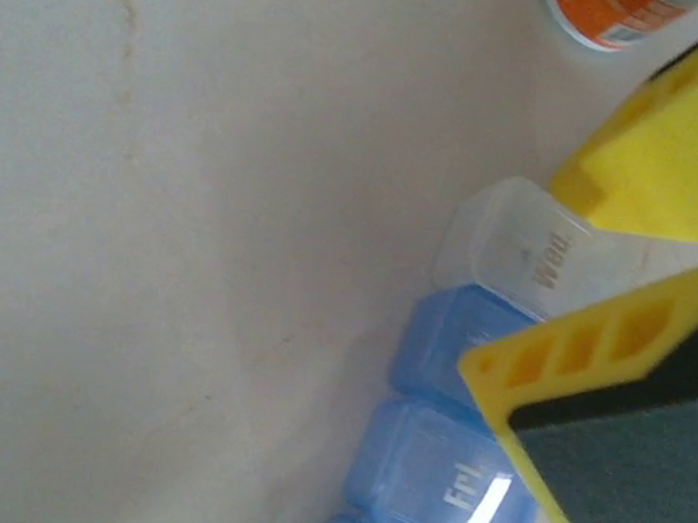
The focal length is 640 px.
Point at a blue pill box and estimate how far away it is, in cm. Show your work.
Pixel: (452, 323)
Opposite edges: (424, 395), (488, 292)
Size in pixels = sqrt((488 - 424)^2 + (395 - 292)^2) = 121 px
Actual size: about 2.7 cm
Depth = focal length * actual size / size in pixels = 640 * 2.7 / 121 = 14.3 cm
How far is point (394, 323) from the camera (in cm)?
15.7
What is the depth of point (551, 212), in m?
0.153
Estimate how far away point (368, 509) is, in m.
0.133
